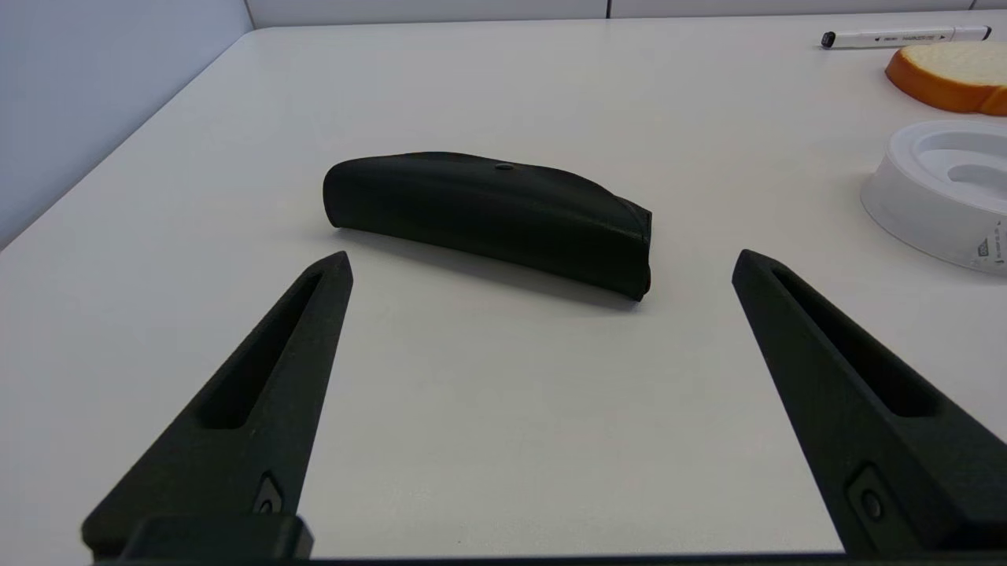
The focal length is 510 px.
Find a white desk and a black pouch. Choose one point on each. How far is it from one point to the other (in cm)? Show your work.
White desk: pixel (503, 409), depth ≈ 20.8 cm
Black pouch: pixel (488, 216), depth ≈ 25.5 cm
Offset across the image ≈ 8.6 cm
Depth offset = 25.5 − 20.8 = 4.7 cm
Distance = √(offset across the image² + depth offset²) = √(8.6² + 4.7²) = 9.8 cm
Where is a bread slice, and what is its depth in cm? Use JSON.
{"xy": [948, 74], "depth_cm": 39.5}
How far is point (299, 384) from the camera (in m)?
0.09
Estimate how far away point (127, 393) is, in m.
0.22
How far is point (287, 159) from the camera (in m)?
0.37
